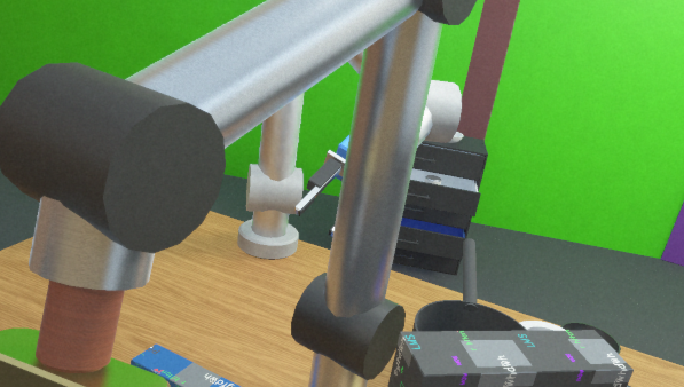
Which is the more distant of the surface at (217,334) and the surface at (253,229)? the surface at (253,229)
Could you estimate how far the surface at (152,283) is from the camera, in centimeters? Write numbers in words. one hundred one centimetres
What depth does the camera see the surface at (422,111) at, in centimeters? Write numbers in words. fifty-six centimetres
the depth at the surface at (196,302), in centimeters? Write numbers in words. ninety-eight centimetres
What distance is the surface at (260,207) from the camera at, in centimeters? Write numbers in words. one hundred twelve centimetres
